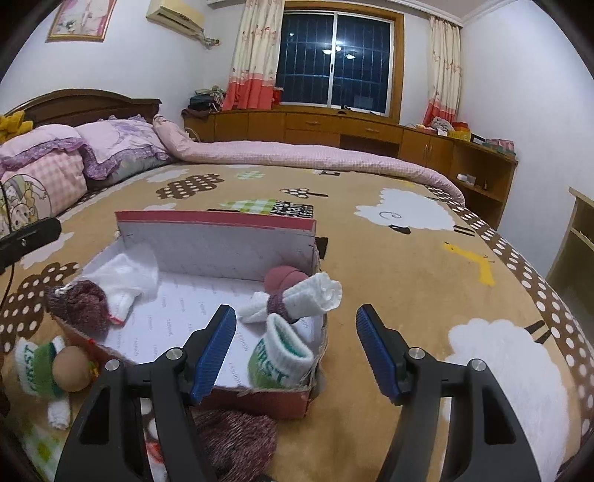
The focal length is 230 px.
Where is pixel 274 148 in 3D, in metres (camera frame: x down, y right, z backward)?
(-0.511, -0.116, -1.077)

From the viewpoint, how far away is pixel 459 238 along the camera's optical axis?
420mm

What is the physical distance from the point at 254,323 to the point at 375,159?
92.7 cm

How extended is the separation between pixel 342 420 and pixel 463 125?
272.4 centimetres

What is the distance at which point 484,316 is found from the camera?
0.219 metres

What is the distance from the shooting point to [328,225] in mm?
427

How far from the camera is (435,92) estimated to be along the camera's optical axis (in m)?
1.686

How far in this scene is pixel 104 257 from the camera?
223mm

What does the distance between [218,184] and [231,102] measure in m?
1.976

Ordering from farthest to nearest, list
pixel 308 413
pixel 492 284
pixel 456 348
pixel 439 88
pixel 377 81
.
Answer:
pixel 377 81 > pixel 439 88 > pixel 492 284 > pixel 456 348 > pixel 308 413

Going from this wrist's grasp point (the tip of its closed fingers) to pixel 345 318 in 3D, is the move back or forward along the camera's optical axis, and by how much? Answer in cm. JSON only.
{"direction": "forward", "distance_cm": 9.9}

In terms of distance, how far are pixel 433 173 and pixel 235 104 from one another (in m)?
2.106

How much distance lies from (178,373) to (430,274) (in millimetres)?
340

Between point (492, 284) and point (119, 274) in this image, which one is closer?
point (119, 274)

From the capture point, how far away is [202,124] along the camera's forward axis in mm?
2021

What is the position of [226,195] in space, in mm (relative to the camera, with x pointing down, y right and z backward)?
(-142, -185, -568)

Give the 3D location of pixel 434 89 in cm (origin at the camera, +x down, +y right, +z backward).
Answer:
(-173.4, 148.0, -167.4)

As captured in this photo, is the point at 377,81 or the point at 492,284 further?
the point at 377,81

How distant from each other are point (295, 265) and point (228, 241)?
0.080m

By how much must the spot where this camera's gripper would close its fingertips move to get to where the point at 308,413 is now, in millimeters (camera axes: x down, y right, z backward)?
(87, 7, -10)

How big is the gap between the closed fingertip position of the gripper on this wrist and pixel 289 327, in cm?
2.7

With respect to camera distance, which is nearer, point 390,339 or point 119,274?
point 390,339

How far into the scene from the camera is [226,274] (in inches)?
10.73

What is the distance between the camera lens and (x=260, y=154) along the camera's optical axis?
942 mm

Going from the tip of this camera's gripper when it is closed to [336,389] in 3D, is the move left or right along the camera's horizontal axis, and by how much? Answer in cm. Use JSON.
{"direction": "right", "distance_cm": 3.0}

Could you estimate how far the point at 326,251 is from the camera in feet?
1.138

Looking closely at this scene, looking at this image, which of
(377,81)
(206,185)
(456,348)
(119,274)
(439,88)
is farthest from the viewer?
(377,81)
